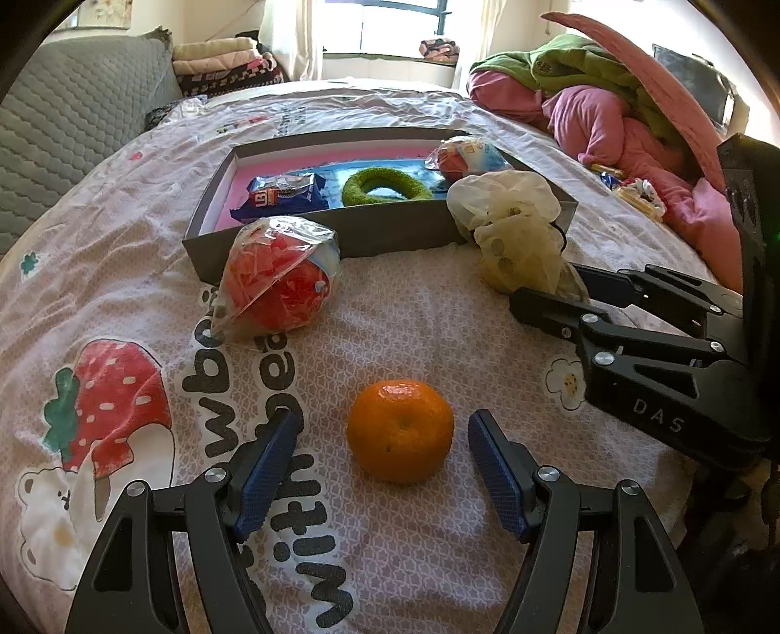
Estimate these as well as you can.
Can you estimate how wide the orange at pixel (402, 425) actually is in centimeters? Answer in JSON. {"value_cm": 4}
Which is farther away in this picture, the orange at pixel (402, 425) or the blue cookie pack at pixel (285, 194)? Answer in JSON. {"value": "blue cookie pack"}
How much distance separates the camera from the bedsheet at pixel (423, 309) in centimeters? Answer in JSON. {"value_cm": 15}
